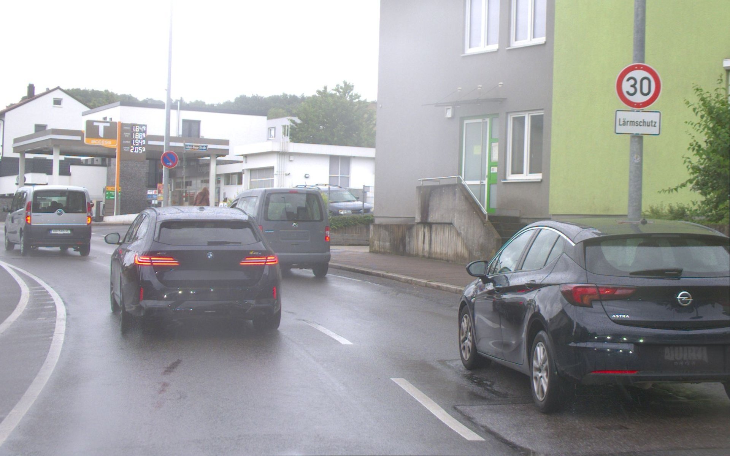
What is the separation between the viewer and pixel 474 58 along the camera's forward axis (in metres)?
33.1

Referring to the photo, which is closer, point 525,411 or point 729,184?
point 525,411

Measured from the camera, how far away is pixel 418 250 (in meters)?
33.6

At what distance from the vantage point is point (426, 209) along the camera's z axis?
34.6 metres

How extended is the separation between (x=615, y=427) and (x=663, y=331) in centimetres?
74

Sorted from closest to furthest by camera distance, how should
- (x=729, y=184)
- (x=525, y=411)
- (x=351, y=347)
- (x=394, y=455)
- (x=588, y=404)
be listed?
(x=394, y=455) < (x=588, y=404) < (x=525, y=411) < (x=351, y=347) < (x=729, y=184)

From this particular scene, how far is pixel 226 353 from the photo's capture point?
14376 mm

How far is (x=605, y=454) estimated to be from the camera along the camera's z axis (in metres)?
8.72

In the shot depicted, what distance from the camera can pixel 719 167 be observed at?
20562mm

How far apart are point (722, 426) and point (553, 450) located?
129cm

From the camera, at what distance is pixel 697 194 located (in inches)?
923

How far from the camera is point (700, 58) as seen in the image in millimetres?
23497

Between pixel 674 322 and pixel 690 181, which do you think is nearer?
pixel 674 322

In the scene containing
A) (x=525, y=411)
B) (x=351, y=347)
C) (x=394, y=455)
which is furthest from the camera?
(x=351, y=347)

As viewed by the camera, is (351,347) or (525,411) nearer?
(525,411)

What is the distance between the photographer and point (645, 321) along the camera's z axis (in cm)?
884

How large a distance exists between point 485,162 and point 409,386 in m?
21.8

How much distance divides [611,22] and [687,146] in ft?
10.6

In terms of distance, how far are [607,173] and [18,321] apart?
41.7 ft

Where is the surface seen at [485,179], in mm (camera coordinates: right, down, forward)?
(3088, -1095, 32766)

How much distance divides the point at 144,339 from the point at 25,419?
4.92 metres

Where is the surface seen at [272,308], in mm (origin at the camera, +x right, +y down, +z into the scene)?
(-1009, 944, 14539)

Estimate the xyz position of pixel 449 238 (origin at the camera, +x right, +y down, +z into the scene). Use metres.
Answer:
(2.12, 0.38, 31.81)
